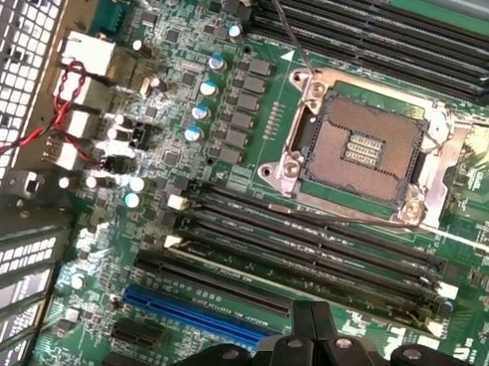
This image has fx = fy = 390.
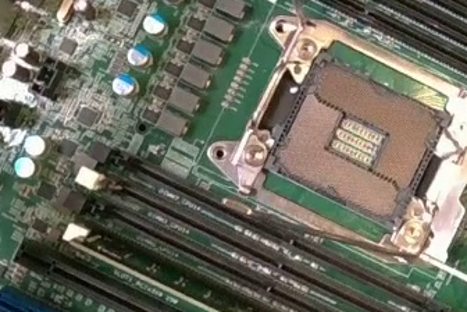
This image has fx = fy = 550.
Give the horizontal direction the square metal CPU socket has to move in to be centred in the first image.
Left
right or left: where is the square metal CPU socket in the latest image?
Right
